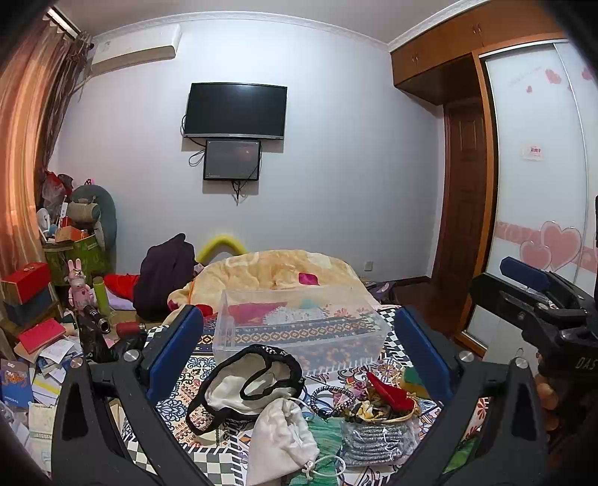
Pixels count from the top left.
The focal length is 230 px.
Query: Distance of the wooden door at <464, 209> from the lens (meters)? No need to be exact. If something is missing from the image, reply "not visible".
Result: 1.8m
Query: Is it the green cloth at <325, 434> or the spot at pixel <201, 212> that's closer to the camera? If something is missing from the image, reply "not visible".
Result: The green cloth at <325, 434>
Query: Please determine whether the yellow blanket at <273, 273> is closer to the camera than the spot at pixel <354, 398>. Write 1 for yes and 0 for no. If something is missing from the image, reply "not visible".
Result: 0
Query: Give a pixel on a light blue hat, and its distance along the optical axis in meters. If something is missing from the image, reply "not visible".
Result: not visible
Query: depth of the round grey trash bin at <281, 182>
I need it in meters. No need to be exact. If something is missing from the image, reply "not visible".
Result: not visible
